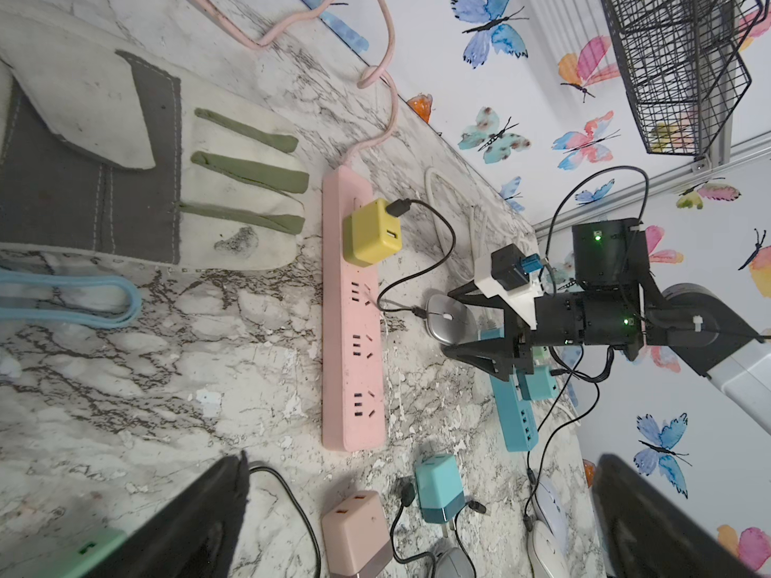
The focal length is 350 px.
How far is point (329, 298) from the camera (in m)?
0.291
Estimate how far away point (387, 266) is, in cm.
38.6
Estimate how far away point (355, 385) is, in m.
0.267
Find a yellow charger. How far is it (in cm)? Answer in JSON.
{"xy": [373, 233], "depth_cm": 27.6}
